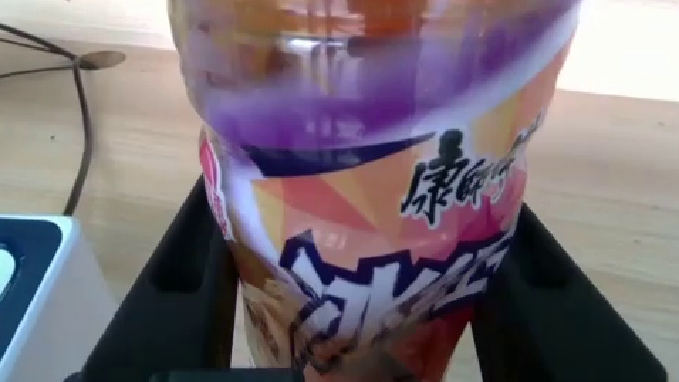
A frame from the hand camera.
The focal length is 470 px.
point <604, 142> distance from lens: 0.342 m
point <110, 74> depth from viewpoint: 0.401 m
point <654, 244> range from camera: 0.266 m
point <297, 313> → point <110, 74> length: 0.397 m
straight-line distance point <604, 142> to point <391, 66>: 0.340 m
point <654, 244>–point <144, 321> distance: 0.280 m
nearest pick (point <297, 313>, point <264, 58>): Point <264, 58>
point <144, 321> distance from viewpoint: 0.074 m
